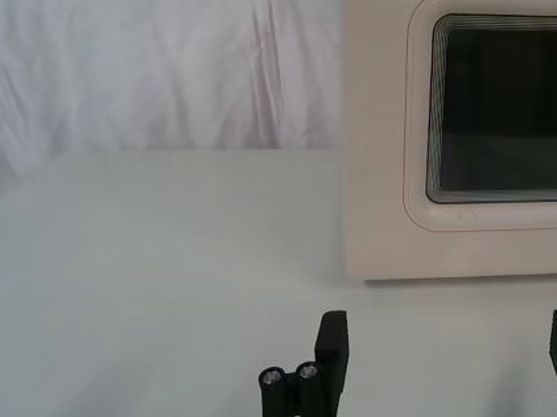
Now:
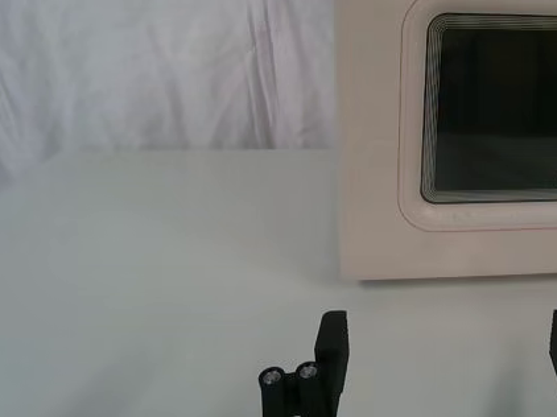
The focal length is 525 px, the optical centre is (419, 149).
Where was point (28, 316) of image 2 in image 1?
[35, 314]
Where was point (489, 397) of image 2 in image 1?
[493, 397]
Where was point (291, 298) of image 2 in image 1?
[295, 298]
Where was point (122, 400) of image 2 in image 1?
[128, 399]
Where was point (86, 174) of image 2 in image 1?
[91, 174]
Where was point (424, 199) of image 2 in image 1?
[429, 199]
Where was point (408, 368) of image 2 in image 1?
[412, 368]
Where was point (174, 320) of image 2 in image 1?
[180, 319]
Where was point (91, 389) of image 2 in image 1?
[97, 388]
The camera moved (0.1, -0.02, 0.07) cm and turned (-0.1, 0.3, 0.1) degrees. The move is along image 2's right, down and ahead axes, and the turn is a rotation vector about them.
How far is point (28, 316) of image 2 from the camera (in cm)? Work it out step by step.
In image 1: (35, 314)
Lens distortion: small
With the camera's turn undone = (35, 314) rotated by (0.1, -0.3, -0.1) degrees = (31, 314)
Shift in x = 31 - 28 = 3 px, too small to triangulate
Depth by eye ≈ 35.2 cm
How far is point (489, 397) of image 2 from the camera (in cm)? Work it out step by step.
In image 1: (493, 397)
Lens distortion: small
With the camera's turn undone = (493, 397) rotated by (0.1, -0.3, -0.1) degrees = (491, 396)
Shift in x = 491 - 489 = 2 px, too small to triangulate
Depth by eye ≈ 29.9 cm
